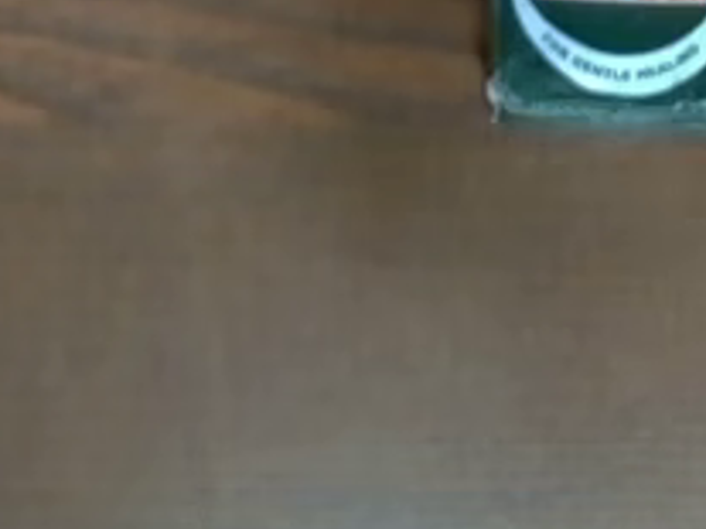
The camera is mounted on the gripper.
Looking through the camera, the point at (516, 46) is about 27 centimetres away.
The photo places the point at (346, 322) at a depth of 30 centimetres.
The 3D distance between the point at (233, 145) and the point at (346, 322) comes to 5 centimetres.
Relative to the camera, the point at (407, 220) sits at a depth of 30 centimetres.
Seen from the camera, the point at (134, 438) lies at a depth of 30 centimetres.
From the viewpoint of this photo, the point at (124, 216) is 31 centimetres away.
